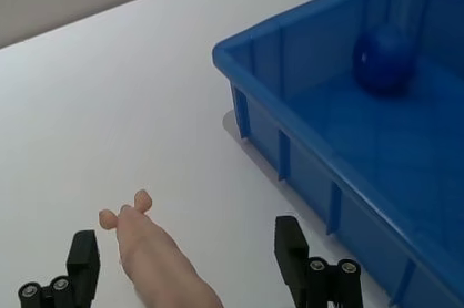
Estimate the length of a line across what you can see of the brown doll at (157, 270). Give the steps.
Real size ~ 2.6 cm
Opposite edges: (134, 285), (183, 255)
Size in pixels = sqrt((183 - 134)**2 + (285 - 255)**2) = 57 px
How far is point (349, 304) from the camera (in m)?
0.139
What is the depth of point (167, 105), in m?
0.355
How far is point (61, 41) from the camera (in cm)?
45.5
